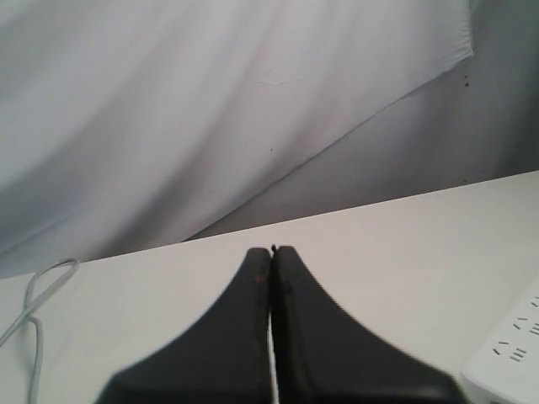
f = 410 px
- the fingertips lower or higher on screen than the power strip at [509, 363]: higher
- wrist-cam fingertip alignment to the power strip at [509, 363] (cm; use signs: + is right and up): [19.7, -18.8]
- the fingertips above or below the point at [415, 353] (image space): above
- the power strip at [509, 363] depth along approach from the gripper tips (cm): 17.0
